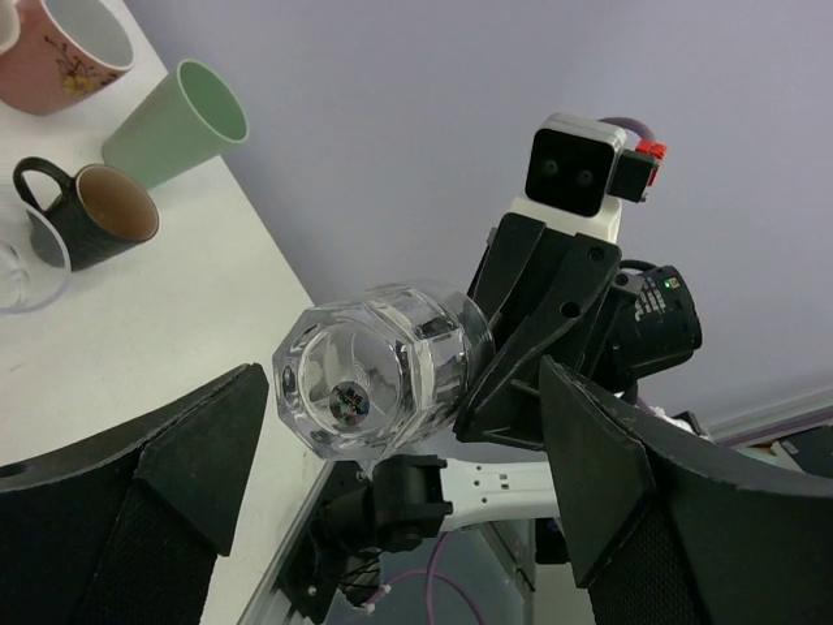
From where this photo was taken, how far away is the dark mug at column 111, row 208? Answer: Approximately 16.5 inches.
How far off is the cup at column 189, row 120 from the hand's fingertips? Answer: Approximately 16.8 inches.
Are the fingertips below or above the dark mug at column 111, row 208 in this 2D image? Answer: Below.
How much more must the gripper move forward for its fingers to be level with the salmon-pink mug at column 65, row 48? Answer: Approximately 13.4 inches.
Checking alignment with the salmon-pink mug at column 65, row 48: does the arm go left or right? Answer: Left.
